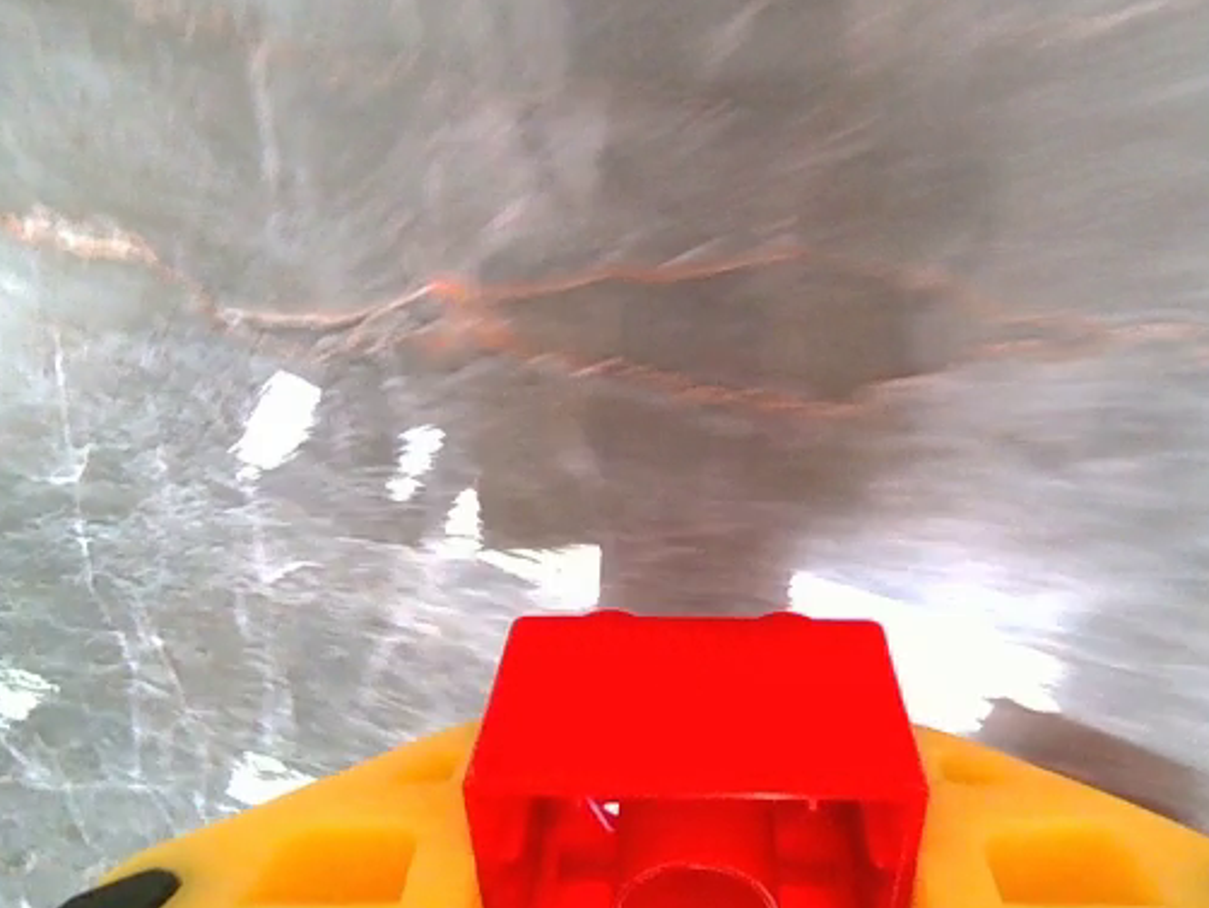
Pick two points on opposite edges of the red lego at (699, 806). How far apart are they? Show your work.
Physical size ~ 3.3 cm
Opposite edges: (468, 806), (923, 806)
Size in pixels = 923 - 468 = 455 px
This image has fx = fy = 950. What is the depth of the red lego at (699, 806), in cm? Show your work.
Distance from the camera = focal length * physical size / size in pixels = 950 * 3.3 / 455 = 6.9 cm
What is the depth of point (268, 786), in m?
0.129
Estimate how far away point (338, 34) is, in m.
0.095
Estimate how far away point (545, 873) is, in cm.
8.2
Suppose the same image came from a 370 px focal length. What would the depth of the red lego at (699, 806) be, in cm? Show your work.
Distance from the camera = focal length * physical size / size in pixels = 370 * 3.3 / 455 = 2.7 cm
